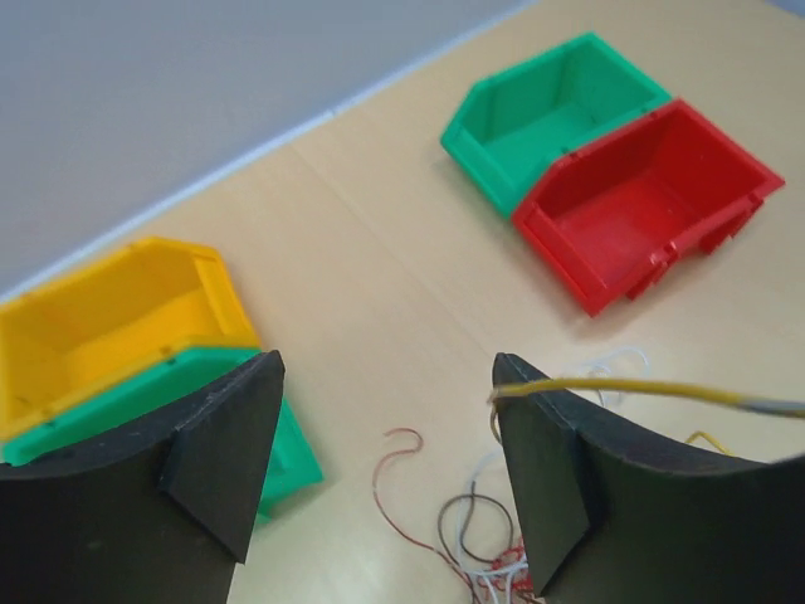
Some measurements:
Give the depth of the yellow bin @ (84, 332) relative to the camera. Don't use digits.
Forty-four centimetres.
How far should the hand move laterally to line up with the yellow bin? Don't use digits.
Left by twenty-eight centimetres.
